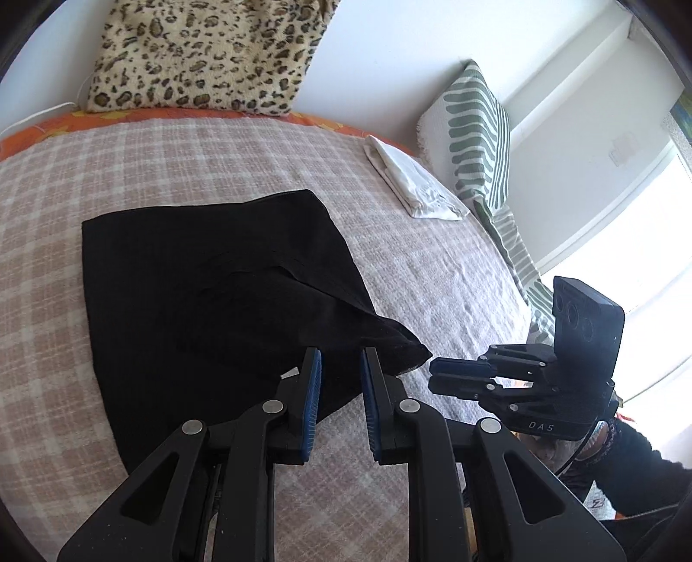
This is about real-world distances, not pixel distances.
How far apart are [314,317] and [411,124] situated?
2.604ft

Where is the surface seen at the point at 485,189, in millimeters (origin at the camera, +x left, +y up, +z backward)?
(-440, 301, -690)

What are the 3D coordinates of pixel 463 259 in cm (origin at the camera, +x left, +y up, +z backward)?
(-21.8, 5.1, -44.0)

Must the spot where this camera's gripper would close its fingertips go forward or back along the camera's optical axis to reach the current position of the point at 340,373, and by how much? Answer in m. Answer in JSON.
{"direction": "forward", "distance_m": 0.031}

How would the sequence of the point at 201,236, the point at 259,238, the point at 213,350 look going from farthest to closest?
1. the point at 259,238
2. the point at 201,236
3. the point at 213,350

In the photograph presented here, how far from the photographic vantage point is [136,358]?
0.373ft

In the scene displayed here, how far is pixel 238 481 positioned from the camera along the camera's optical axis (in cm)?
4.6

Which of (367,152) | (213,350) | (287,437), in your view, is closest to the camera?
(287,437)

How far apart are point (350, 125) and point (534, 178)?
1.14 metres

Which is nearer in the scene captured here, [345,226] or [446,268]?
[345,226]

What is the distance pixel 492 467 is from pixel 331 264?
192 mm

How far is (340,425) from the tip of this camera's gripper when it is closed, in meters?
0.08

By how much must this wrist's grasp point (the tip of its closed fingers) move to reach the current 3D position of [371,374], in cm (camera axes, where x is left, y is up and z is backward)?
(-1.2, 0.1, 3.2)

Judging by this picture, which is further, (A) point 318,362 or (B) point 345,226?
(B) point 345,226

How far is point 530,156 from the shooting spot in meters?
1.04

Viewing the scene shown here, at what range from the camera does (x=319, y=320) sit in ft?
0.61

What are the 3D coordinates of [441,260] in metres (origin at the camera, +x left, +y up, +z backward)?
(-0.152, 0.040, -0.381)

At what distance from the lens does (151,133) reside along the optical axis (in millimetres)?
210

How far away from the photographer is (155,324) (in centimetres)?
12.9

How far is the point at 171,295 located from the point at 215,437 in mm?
110

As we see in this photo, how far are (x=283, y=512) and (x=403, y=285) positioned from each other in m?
0.25

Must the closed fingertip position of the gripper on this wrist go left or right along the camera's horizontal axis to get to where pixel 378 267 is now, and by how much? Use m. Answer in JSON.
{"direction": "right", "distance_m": 0.040}

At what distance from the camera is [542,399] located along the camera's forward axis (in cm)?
11.4

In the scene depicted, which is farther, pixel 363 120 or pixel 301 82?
pixel 363 120

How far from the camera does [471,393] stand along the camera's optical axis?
16.0cm

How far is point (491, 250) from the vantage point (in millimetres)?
588

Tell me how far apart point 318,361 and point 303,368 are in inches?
0.40
